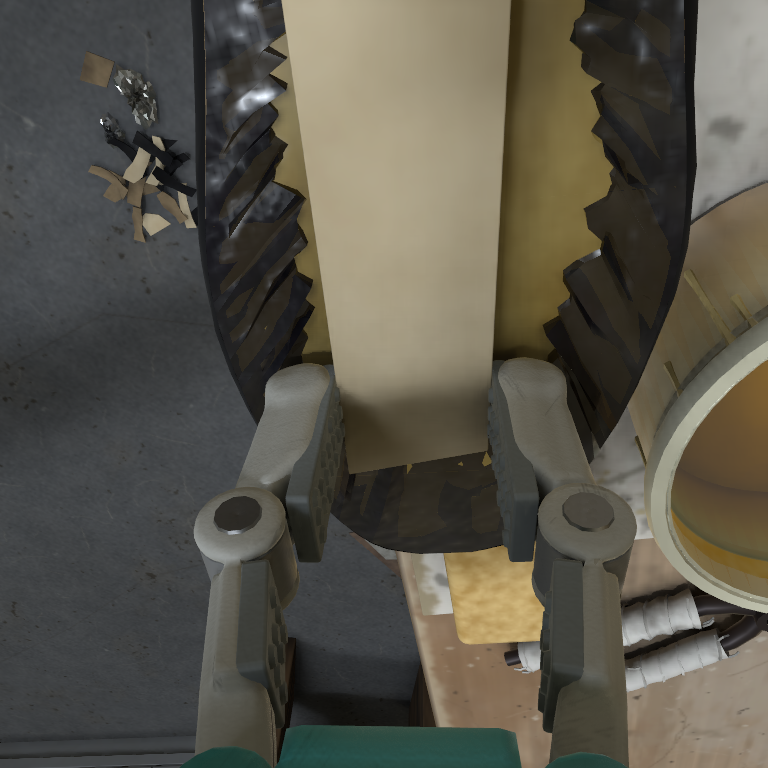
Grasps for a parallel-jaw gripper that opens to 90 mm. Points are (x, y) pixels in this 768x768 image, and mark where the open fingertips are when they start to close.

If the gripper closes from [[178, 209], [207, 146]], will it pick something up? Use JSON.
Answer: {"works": false, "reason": "slips"}

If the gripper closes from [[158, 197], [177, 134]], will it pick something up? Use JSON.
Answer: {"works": true}

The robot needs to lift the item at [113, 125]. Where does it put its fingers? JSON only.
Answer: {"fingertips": [[154, 198], [166, 119]]}

